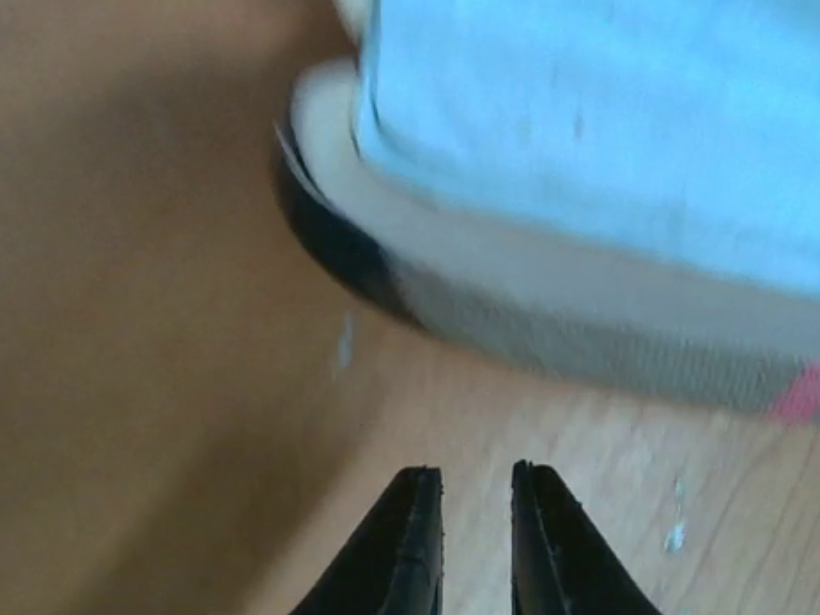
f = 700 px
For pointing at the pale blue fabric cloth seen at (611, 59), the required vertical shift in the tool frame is up.
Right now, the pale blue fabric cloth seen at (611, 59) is 9.3 centimetres from the gripper tips.
